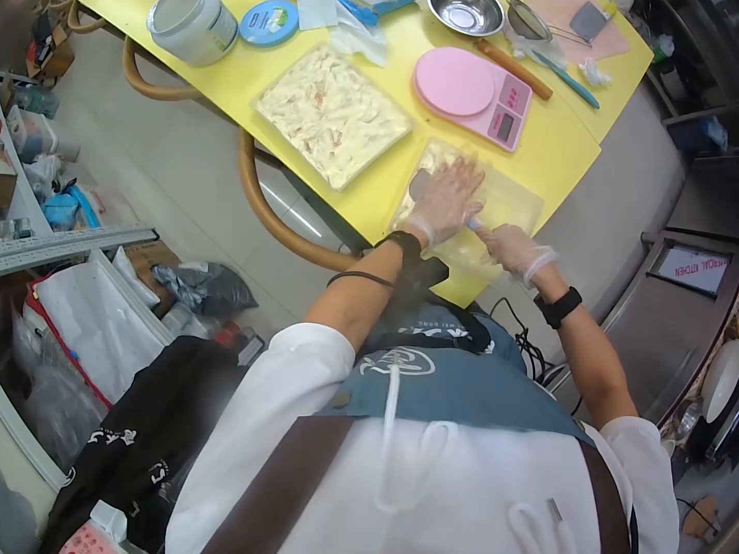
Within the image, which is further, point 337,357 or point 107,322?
point 107,322

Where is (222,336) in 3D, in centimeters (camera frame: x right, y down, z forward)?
(-63.4, 26.1, 125.3)

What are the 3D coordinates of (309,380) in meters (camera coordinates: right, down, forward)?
(-0.043, 0.076, 0.221)

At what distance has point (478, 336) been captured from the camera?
0.40 metres

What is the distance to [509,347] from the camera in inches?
16.30

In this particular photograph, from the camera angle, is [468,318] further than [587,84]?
No

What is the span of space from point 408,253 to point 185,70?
0.59 meters

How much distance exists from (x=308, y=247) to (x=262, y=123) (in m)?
0.25

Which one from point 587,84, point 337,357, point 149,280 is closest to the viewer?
point 337,357

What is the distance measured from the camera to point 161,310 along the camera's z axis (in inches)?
41.04

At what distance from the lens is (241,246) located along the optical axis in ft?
4.47

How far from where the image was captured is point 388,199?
1.747 ft

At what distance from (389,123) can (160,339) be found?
3.158ft

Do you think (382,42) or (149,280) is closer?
(382,42)

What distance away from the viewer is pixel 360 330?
0.34 meters

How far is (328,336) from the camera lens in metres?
0.28

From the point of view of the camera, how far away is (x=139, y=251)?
1.12 meters

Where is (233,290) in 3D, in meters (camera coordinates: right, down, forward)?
(-0.577, 0.058, 1.257)

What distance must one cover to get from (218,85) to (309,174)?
0.911 ft

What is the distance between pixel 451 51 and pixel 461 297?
0.45 m

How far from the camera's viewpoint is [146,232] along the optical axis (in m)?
1.25

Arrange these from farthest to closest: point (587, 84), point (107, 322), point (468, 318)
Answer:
point (107, 322), point (587, 84), point (468, 318)

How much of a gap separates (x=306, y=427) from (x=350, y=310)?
6.51 inches
